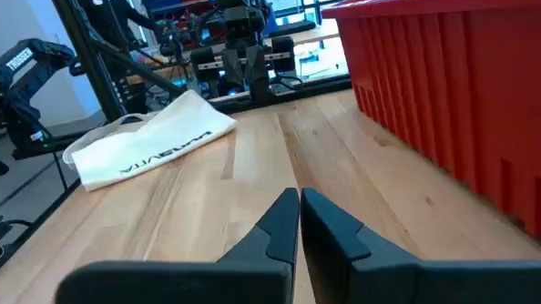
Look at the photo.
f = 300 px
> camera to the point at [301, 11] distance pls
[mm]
2888 mm.
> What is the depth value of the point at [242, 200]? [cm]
It's about 40.3 cm away.
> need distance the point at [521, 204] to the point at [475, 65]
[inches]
Estimated: 4.8 in.
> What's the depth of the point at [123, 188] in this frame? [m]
About 0.510 m.
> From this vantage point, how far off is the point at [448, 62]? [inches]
10.4 in from the camera.
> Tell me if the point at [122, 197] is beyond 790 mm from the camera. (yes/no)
No
